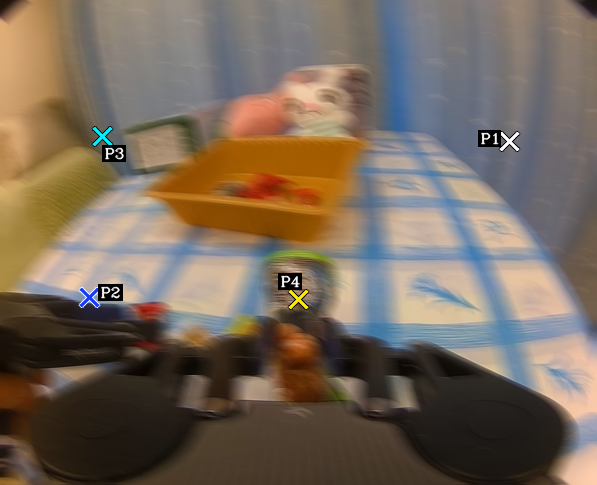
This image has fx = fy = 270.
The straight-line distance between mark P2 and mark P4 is 30.2 cm.
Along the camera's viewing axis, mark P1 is 53.8 cm out.
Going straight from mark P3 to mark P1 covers 174.5 cm.
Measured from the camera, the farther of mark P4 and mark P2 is mark P2.
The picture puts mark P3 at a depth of 112.0 cm.
